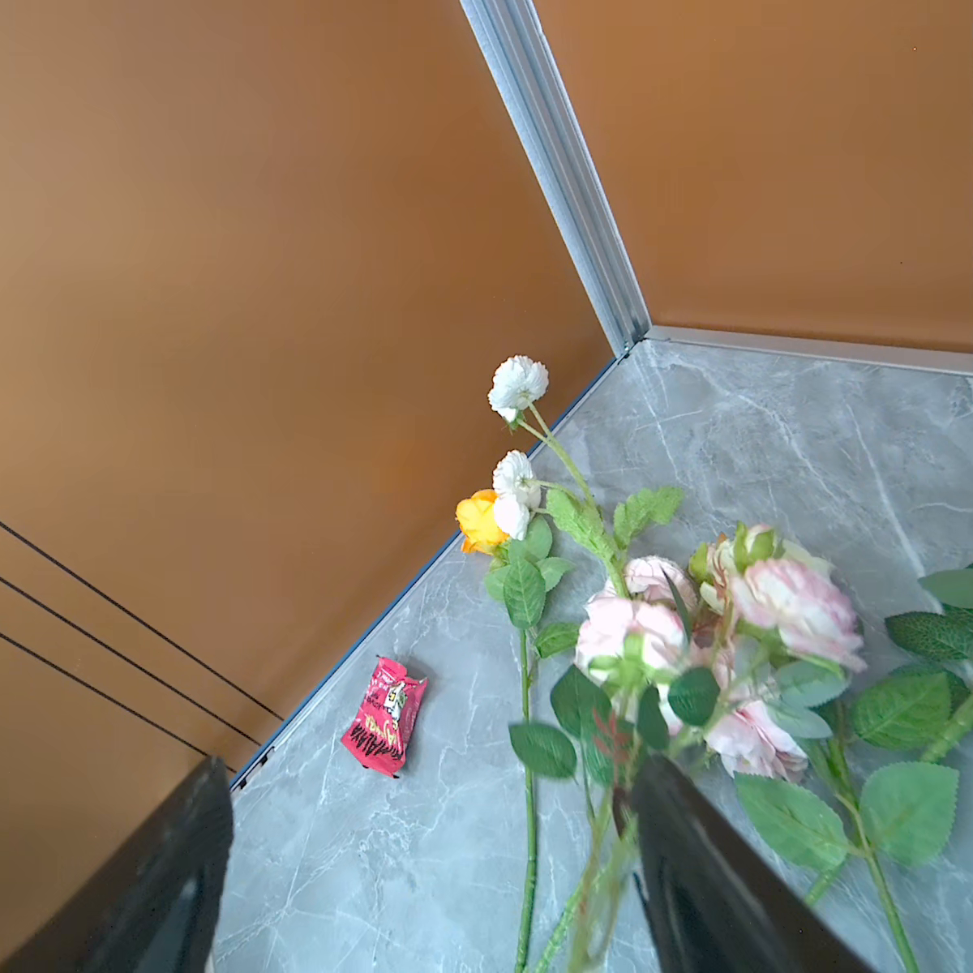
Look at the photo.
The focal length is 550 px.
**Question:** A robot computes the horizontal offset from the red snack packet at (377, 738) to the leaf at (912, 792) in image pixels, with x increasing rightward. Is that offset positive or negative?
**Answer:** positive

**Question:** From the camera's view, does putting your hand on the left side of the red snack packet at (377, 738) and pushing move the red snack packet at (377, 738) toward the leaf?
**Answer:** yes

**Question:** With view-space z negative in front of the camera, would the red snack packet at (377, 738) or the leaf have a z of greater magnitude? Answer the red snack packet at (377, 738) or the leaf.
**Answer:** the red snack packet

**Question:** When a scanner sweeps this picture from top to bottom, does it reach the leaf earlier than the pink bloom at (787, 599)?
**Answer:** no

**Question:** Suppose the picture is drawn on a screen starting at its top row. Which shows up first, the pink bloom or the leaf?
**Answer:** the pink bloom

**Question:** From which side should air be blown at the pink bloom to move it away from the photo's middle, right or left?
**Answer:** left

